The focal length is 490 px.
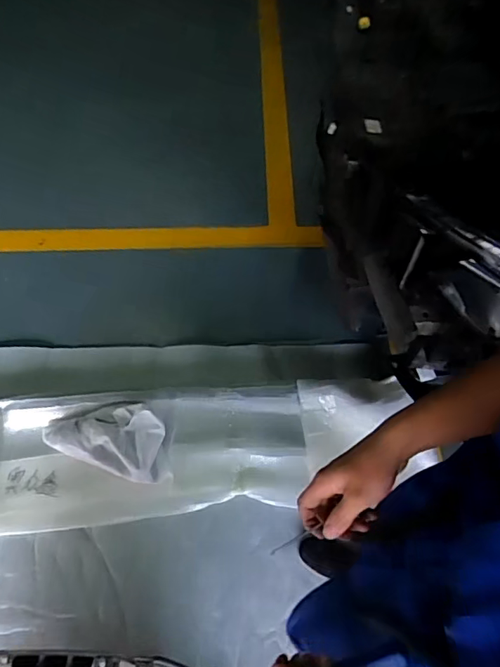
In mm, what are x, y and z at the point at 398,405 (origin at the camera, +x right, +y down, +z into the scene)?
(462, 224, 1532)

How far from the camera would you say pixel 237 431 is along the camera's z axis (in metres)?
1.573

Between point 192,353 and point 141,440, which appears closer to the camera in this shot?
point 141,440

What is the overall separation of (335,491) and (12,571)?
1197 millimetres

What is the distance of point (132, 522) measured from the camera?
140.6cm

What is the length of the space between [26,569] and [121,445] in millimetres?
410

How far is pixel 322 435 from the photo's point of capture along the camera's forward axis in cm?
152.7

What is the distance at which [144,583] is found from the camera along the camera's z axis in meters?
1.358

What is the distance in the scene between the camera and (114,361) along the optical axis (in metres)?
1.701

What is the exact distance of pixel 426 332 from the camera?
118.7 cm

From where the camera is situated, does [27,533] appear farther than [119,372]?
No

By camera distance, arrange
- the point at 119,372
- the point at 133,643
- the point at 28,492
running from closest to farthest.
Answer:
the point at 133,643 → the point at 28,492 → the point at 119,372

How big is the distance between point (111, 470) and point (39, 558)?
29.2cm

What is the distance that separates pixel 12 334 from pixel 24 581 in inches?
41.60

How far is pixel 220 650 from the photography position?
129.5 cm

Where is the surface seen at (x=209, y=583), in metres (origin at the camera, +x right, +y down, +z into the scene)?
(-0.112, 0.693, 1.366)

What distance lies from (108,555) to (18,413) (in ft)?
1.641

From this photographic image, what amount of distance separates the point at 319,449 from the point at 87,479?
27.80 inches

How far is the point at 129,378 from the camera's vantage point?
1.741 m

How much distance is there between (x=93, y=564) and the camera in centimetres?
136.2

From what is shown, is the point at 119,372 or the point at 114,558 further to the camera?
the point at 119,372

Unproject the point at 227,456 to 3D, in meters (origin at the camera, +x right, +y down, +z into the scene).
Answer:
(-0.067, 0.373, 1.500)

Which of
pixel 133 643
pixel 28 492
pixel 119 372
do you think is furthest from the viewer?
pixel 119 372
